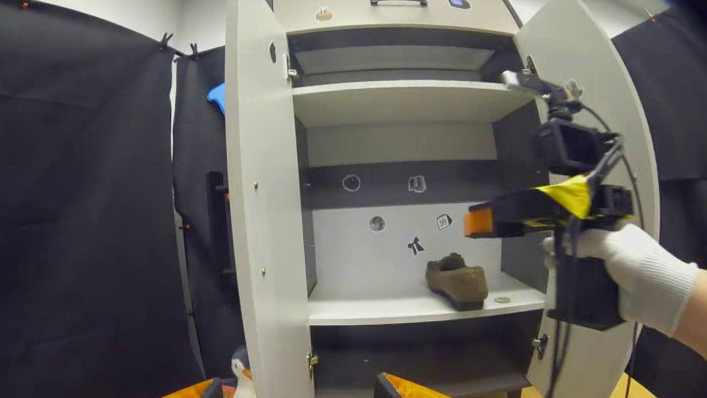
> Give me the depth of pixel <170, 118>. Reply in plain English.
100.4 cm from the camera.
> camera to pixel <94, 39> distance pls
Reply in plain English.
It's roughly 63.6 cm from the lens.
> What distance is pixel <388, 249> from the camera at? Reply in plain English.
Roughly 78.1 cm.
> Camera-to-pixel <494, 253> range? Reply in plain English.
77.6 cm, roughly.
